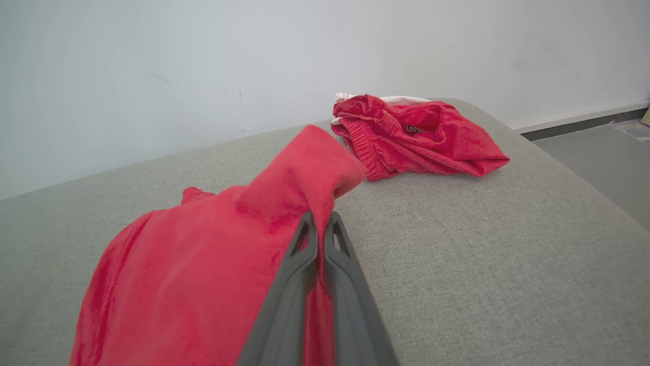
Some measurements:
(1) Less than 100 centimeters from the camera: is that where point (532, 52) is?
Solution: yes
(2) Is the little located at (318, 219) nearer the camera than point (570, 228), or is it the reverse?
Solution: Pretty sure it's the little located at (318, 219).
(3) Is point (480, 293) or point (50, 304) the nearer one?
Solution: Point (480, 293) is closer to the camera.
